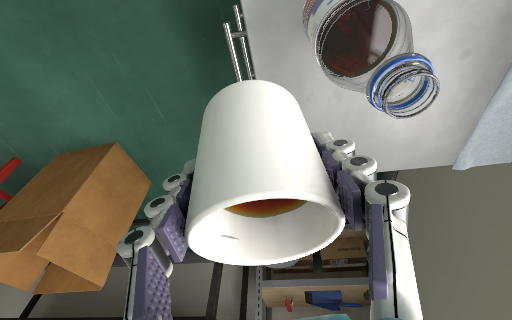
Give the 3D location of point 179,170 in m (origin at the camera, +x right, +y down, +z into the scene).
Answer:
(-0.455, 0.062, 1.340)

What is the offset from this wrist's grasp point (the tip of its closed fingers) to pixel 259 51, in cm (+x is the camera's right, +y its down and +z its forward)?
(0.3, -15.2, 15.3)

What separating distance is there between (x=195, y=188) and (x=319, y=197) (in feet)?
0.189

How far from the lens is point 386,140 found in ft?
1.298

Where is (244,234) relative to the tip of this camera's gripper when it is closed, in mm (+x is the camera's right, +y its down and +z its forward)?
(-9, 44, 1)

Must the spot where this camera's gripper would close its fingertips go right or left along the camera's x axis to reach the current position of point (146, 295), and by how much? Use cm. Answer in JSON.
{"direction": "left", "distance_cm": 3.6}

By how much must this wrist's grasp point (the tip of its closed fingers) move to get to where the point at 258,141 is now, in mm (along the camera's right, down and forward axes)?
(0, -15, -44)

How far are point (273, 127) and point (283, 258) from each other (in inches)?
3.26

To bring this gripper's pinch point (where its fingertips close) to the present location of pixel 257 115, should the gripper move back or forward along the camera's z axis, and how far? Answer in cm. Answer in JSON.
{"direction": "back", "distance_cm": 2.9}

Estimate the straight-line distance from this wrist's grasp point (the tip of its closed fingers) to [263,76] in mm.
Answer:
217

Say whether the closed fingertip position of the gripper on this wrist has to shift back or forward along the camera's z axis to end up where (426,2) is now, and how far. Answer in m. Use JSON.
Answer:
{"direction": "forward", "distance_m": 0.110}

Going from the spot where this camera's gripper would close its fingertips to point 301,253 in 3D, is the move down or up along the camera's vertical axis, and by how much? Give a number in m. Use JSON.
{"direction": "down", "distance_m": 0.051}

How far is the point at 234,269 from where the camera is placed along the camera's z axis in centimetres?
190.5

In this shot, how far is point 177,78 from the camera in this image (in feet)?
3.127

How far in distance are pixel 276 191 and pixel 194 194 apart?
0.139 feet

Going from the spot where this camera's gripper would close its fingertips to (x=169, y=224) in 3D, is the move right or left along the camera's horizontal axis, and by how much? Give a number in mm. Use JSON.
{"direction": "left", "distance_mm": 41}

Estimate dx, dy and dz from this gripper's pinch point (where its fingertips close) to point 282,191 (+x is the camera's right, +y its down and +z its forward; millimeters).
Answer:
(9, 6, -63)

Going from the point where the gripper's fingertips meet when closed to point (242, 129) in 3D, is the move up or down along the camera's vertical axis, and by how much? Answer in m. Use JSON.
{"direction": "up", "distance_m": 0.021}

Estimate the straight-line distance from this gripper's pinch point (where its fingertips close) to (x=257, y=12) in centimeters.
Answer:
22.1

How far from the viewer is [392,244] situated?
0.065 meters
